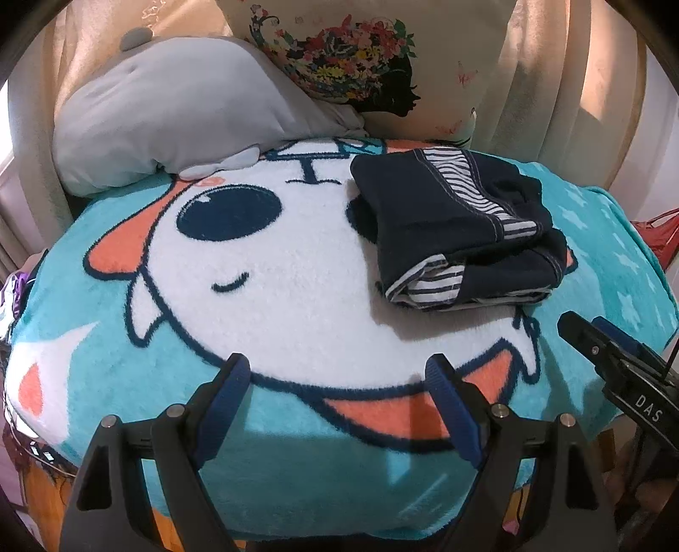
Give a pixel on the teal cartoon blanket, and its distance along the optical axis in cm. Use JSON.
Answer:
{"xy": [296, 297], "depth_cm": 15.3}

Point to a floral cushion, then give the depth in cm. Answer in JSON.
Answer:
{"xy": [374, 63], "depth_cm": 21.0}

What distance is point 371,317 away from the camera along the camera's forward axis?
0.486 feet

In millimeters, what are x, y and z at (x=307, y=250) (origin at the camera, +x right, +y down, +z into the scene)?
(-21, -23, 179)

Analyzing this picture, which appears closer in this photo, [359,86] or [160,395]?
[160,395]

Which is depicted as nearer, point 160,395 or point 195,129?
point 160,395

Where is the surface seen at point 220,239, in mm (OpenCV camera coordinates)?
(-89, -34, 184)

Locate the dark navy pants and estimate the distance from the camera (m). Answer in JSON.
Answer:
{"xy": [458, 229], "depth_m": 0.116}

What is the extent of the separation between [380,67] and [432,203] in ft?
0.689

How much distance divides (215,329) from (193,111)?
228mm

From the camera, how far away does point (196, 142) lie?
0.748 feet

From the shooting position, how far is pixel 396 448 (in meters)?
0.105

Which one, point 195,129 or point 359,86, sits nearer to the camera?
point 195,129

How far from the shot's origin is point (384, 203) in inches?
5.89

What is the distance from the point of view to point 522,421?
0.192 feet

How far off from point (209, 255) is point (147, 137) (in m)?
0.180

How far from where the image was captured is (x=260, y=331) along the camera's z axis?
0.139 meters

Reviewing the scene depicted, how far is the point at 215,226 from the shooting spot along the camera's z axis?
196 millimetres

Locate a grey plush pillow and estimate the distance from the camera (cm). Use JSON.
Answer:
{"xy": [169, 123], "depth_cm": 19.3}

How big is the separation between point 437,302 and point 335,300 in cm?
6.2

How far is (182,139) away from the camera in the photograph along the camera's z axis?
0.217m
